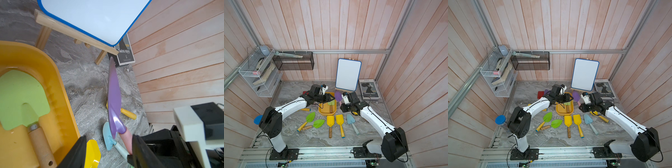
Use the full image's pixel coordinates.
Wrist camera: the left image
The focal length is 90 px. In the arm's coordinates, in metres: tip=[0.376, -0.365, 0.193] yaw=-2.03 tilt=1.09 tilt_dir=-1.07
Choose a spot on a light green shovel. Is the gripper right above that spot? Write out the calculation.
Light green shovel: pixel (19, 95)
Spot straight below the gripper: (50, 129)
Offset right in the image ≈ -0.065 m
Offset up in the image ≈ 0.057 m
Image right, in the arm's axes = (cos(yaw), sin(yaw)) = (cos(-2.03), sin(-2.03)) = (-0.443, -0.896)
Image up, in the arm's axes = (-sin(yaw), cos(yaw)) = (0.896, -0.443)
Move = offset right × image right + offset up × image up = -0.065 × (-0.443, -0.896) + 0.057 × (0.896, -0.443) = (0.080, 0.033) m
Target = tip + move = (0.376, -0.365) + (0.080, 0.033) = (0.456, -0.332) m
Length of the move = √(0.080² + 0.033²) = 0.087 m
Lined up (within 0.02 m)? 0.087 ≥ 0.02, so no
